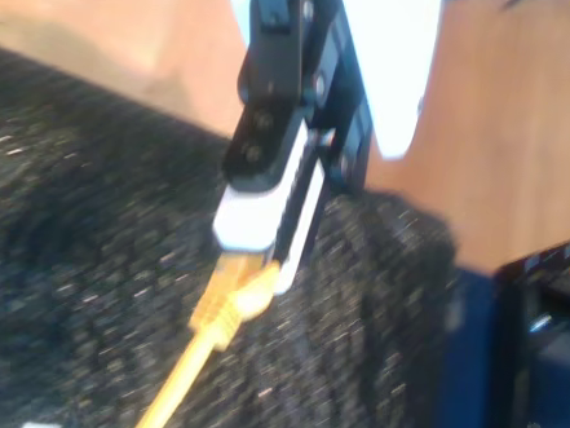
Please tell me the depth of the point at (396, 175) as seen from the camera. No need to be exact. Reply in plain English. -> Roughly 145 centimetres.
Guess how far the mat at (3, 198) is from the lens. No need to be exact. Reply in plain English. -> Roughly 47 centimetres from the viewpoint.
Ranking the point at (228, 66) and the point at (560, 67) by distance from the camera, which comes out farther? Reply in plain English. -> That's the point at (560, 67).
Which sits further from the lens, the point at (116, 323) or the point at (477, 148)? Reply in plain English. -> The point at (477, 148).
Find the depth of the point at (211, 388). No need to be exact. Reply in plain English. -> Close to 50 centimetres.
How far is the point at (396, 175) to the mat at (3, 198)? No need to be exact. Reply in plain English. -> It's about 105 centimetres.
